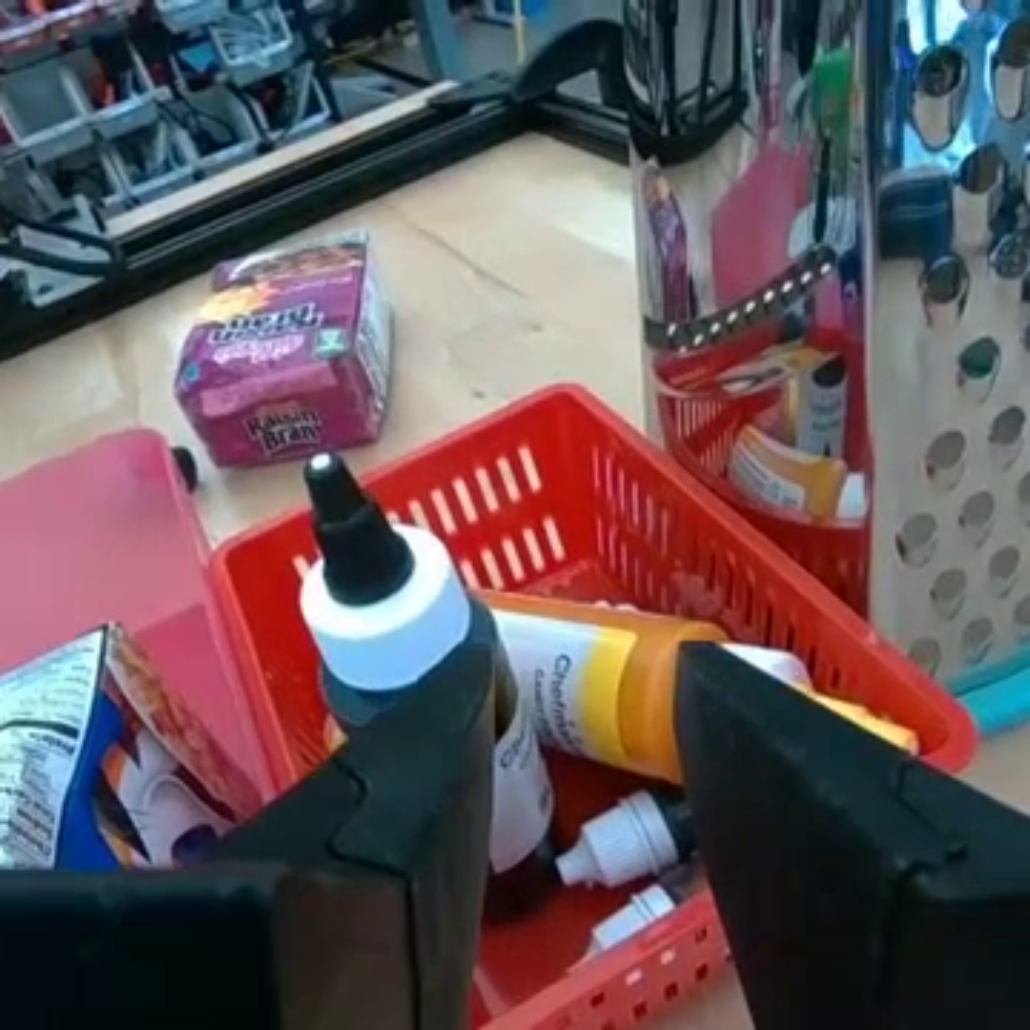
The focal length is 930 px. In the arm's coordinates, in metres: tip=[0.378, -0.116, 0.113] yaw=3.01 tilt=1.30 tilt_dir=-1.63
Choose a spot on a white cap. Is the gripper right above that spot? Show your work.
White cap: at (622, 848)
Where the gripper would land: (650, 927)
Error right in the picture ≈ -0.006 m
Error up in the picture ≈ 0.039 m
Picture right, in the arm's axes = (cos(yaw), sin(yaw)) = (cos(3.01), sin(3.01)) = (-0.991, 0.131)
Picture up, in the arm's axes = (-sin(yaw), cos(yaw)) = (-0.131, -0.991)
Move = error right × picture right + error up × picture up = -0.006 × (-0.991, 0.131) + 0.039 × (-0.131, -0.991) = (0.001, -0.039) m
Target = tip + move = (0.378, -0.116) + (0.001, -0.039) = (0.379, -0.155) m
Length of the move = √(0.001² + (-0.039)²) = 0.039 m
Lined up (within 0.02 m)? 0.039 ≥ 0.02, so no
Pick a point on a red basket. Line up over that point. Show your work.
Red basket: at (565, 510)
Where the gripper would land: (650, 927)
Error right in the picture ≈ -0.009 m
Error up in the picture ≈ 0.141 m
Picture right, in the arm's axes = (cos(yaw), sin(yaw)) = (cos(3.01), sin(3.01)) = (-0.991, 0.131)
Picture up, in the arm's axes = (-sin(yaw), cos(yaw)) = (-0.131, -0.991)
Move = error right × picture right + error up × picture up = -0.009 × (-0.991, 0.131) + 0.141 × (-0.131, -0.991) = (-0.010, -0.141) m
Target = tip + move = (0.378, -0.116) + (-0.010, -0.141) = (0.368, -0.257) m
Length of the move = √((-0.010)² + (-0.141)²) = 0.141 m
Already lined up (within 0.02 m)? 0.141 ≥ 0.02, so no
